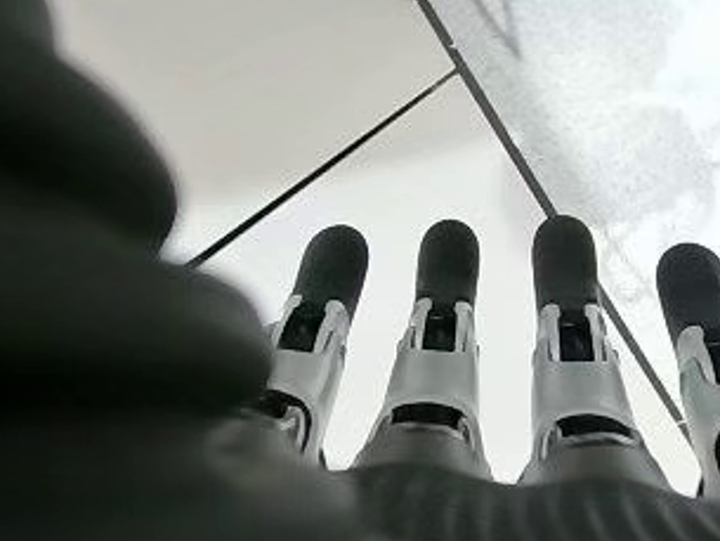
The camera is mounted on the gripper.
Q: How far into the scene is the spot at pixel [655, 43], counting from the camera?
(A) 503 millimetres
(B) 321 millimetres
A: A
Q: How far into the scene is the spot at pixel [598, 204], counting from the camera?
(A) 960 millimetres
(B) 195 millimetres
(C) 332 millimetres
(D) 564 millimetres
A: D
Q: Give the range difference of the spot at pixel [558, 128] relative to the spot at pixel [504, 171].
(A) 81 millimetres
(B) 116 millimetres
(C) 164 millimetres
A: A
